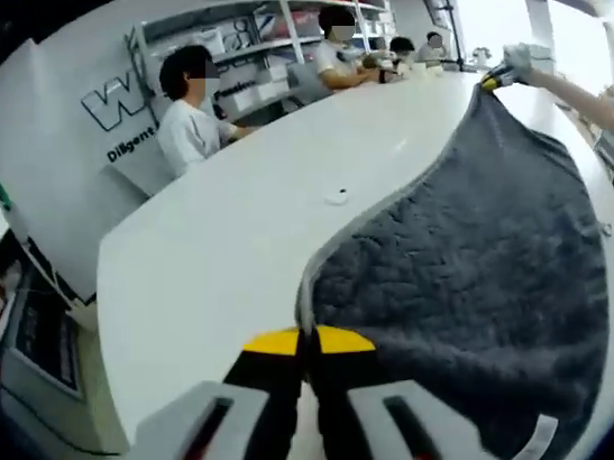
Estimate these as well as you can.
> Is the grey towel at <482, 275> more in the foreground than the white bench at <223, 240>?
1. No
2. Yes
2.
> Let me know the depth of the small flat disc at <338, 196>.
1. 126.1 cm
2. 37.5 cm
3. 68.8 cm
2.
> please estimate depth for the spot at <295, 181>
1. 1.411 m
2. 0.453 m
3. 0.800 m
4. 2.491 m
2.
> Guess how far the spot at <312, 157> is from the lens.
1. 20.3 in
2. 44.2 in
1.
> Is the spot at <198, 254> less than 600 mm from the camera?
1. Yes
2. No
1.
